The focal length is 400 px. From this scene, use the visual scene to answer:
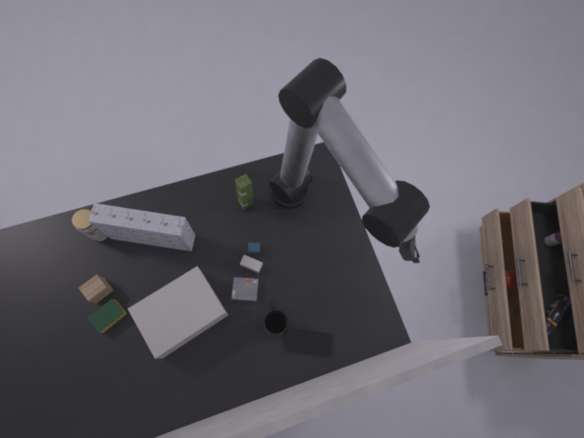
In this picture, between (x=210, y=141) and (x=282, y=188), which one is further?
(x=210, y=141)

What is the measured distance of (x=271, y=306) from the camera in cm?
125.4

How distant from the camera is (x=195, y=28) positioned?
2.605 m

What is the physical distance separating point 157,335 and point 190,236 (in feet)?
1.066

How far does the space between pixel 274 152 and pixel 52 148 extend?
4.129 ft

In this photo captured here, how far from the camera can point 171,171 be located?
2281mm

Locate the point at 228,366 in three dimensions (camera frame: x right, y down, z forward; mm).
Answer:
(-200, 466, 1273)

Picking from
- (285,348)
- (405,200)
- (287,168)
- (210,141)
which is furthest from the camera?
(210,141)

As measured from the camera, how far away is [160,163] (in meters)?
2.290

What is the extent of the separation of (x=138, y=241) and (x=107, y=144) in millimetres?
1207

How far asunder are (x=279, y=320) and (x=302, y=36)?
202.9 centimetres

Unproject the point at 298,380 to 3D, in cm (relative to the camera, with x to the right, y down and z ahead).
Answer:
(2.2, 51.2, 127.4)

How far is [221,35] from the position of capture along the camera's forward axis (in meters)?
2.601

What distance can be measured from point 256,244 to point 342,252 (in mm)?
302

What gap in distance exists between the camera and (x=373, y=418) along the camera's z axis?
6.390 ft

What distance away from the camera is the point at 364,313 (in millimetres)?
1354

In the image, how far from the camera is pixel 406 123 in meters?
2.488

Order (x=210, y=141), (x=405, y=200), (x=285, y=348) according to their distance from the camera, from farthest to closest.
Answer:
(x=210, y=141)
(x=285, y=348)
(x=405, y=200)

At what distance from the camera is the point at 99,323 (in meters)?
1.249

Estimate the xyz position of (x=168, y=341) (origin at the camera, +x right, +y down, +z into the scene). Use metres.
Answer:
(-0.367, 0.362, 1.192)

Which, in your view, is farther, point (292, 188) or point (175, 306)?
point (292, 188)

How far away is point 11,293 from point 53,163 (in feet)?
3.861
